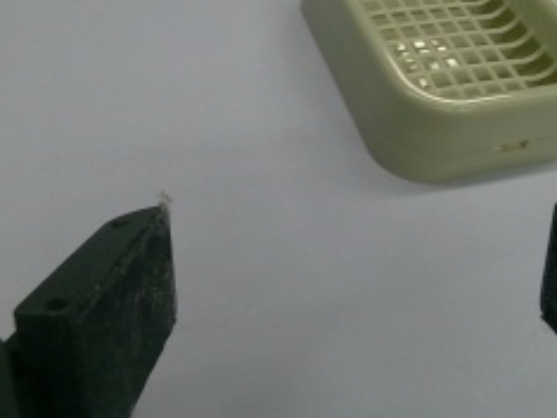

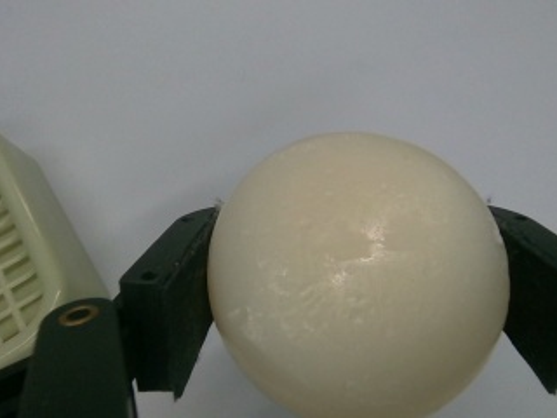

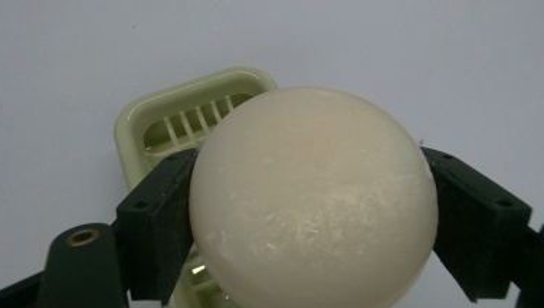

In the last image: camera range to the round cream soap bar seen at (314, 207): 7 cm
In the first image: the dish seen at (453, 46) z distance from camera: 20 cm
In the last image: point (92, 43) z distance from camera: 21 cm
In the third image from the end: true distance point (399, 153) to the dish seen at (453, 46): 6 cm
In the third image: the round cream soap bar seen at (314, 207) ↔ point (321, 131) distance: 2 cm
